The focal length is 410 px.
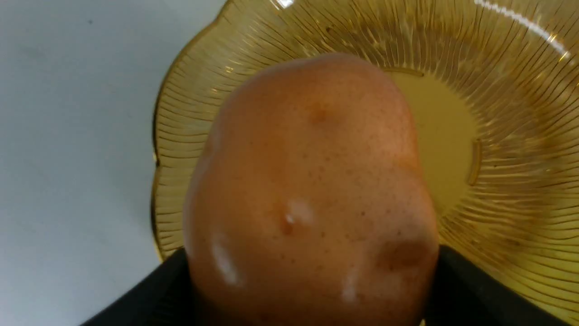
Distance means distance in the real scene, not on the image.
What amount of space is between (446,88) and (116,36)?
0.767 feet

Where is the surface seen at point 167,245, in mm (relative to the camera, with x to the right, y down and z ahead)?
(-63, 36, 198)

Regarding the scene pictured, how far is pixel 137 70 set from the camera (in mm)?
288

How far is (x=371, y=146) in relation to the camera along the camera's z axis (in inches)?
3.52

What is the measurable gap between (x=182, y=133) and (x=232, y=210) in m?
0.152

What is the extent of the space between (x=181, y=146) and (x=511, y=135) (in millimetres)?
176

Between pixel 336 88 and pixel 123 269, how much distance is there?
7.80 inches

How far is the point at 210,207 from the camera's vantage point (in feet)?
0.296

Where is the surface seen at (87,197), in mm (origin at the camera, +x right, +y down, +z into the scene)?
(-133, 17, 261)

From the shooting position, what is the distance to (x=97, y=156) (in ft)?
0.887

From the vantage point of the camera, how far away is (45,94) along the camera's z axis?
297 mm

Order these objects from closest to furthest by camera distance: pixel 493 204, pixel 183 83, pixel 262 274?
pixel 262 274, pixel 493 204, pixel 183 83

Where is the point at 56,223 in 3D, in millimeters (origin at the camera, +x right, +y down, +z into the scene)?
(-152, 34, 259)

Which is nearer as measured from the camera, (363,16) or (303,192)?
(303,192)

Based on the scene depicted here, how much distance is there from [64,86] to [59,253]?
12.1 centimetres

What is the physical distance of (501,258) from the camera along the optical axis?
194 millimetres

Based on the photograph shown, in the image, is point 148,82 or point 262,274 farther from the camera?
point 148,82

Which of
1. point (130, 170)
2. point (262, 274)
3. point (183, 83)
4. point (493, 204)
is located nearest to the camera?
point (262, 274)

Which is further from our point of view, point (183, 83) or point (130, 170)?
point (130, 170)

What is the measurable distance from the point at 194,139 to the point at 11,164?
0.485ft

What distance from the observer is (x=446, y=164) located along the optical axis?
0.219 metres

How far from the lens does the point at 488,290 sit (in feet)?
0.289

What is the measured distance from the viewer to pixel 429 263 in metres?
0.092
